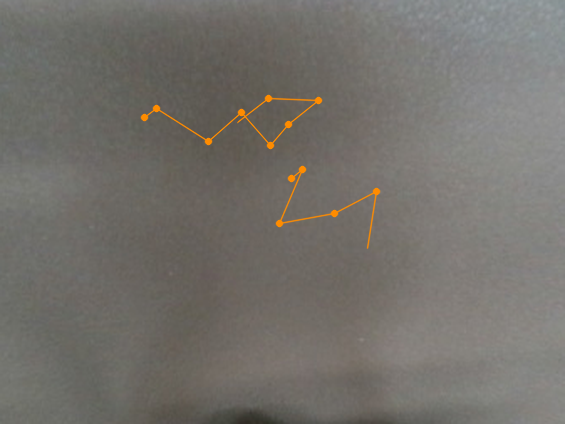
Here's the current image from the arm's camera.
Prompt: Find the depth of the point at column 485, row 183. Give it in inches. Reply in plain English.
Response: About 5.2 inches.

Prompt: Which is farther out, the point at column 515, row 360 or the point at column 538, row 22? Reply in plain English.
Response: That would be the point at column 515, row 360.

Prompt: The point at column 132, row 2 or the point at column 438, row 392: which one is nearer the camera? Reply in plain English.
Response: The point at column 132, row 2 is closer to the camera.

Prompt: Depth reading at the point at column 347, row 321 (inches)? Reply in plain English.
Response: 5.6 inches, roughly.

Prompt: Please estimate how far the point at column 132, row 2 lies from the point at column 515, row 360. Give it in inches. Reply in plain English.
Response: Somewhere around 4.3 inches.

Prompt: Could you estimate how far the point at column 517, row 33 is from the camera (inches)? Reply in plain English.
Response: I'd say 4.9 inches.

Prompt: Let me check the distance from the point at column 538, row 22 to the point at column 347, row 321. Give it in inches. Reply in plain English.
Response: Just about 2.8 inches.

